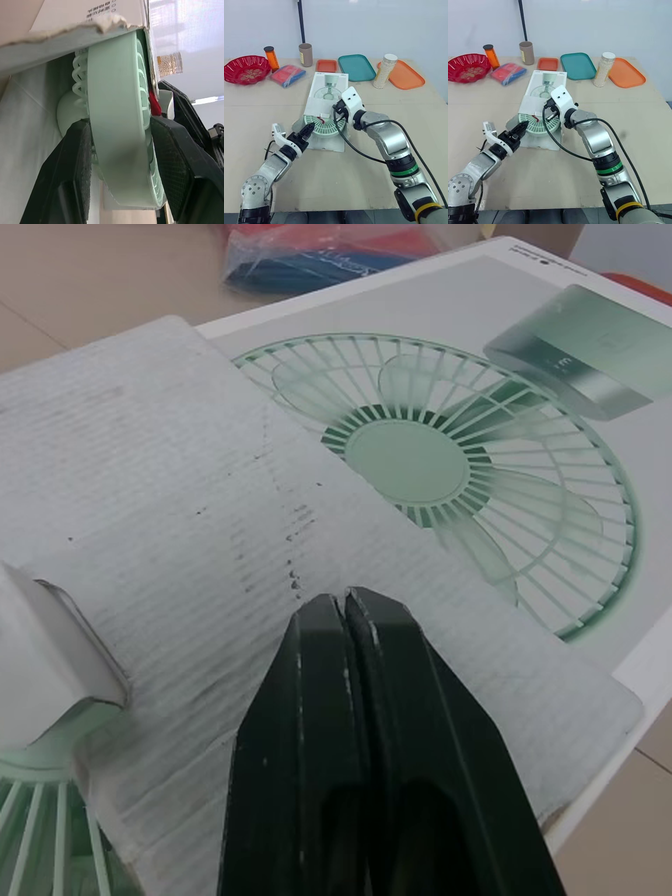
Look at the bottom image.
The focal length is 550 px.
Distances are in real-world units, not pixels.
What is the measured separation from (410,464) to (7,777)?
10.7cm

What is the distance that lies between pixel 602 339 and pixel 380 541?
0.428ft

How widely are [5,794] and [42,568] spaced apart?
0.134 feet

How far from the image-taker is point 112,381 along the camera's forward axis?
14.0 centimetres

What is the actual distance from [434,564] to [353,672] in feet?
0.16

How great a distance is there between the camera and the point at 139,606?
10.1cm

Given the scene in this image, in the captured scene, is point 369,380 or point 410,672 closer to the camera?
point 410,672

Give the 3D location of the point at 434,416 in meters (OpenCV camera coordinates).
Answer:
(0.026, -0.039, 0.152)

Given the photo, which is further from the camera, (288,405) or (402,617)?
(288,405)

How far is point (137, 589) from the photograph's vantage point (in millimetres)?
104

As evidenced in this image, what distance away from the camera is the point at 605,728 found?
0.324ft

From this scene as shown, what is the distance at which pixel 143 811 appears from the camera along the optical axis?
80 mm

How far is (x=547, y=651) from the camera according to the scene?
0.351 feet

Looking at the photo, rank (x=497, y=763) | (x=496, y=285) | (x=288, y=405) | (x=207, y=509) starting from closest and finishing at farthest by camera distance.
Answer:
(x=497, y=763), (x=207, y=509), (x=288, y=405), (x=496, y=285)

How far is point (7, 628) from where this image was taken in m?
0.08

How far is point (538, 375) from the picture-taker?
172mm

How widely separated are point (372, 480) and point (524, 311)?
0.368 ft

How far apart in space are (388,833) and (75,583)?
0.242 feet

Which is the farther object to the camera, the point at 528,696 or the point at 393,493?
the point at 393,493

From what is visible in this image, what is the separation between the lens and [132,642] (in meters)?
0.10

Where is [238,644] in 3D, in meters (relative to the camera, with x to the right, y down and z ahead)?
(-0.018, 0.015, 0.100)

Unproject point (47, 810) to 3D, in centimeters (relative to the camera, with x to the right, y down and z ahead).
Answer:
(-4.6, 4.0, 8.4)

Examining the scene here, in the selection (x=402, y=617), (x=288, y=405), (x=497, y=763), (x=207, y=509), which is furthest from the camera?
(x=288, y=405)
